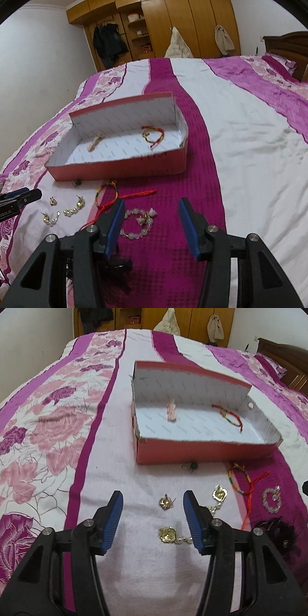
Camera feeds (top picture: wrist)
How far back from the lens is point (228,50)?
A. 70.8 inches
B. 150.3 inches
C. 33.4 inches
A
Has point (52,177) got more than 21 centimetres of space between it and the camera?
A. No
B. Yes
B
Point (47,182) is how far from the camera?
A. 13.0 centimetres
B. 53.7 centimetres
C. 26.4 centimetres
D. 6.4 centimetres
C
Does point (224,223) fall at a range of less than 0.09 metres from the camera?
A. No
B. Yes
A
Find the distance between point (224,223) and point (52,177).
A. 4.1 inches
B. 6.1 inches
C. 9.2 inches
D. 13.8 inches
D
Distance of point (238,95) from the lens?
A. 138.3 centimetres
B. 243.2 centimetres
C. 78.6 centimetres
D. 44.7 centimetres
D
